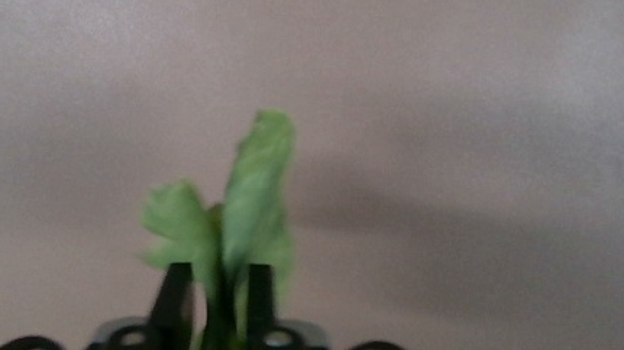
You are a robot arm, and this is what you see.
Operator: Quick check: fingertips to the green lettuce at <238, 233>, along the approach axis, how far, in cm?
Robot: Approximately 1.0 cm
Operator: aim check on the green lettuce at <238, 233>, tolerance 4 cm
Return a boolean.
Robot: True
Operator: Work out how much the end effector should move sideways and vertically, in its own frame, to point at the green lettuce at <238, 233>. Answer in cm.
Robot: Right 0.6 cm, then up 2.1 cm
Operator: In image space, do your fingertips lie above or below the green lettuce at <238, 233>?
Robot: Below
